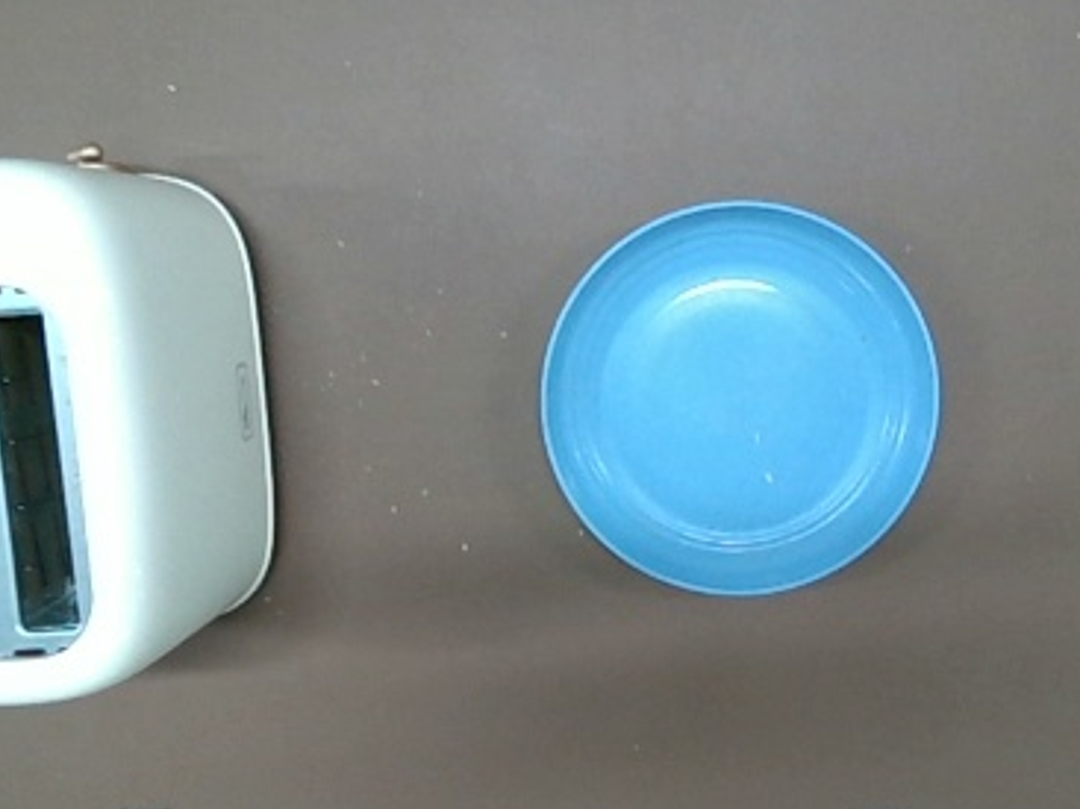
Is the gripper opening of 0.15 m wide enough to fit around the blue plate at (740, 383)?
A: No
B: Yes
A

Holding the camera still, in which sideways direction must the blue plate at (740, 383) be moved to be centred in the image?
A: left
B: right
A

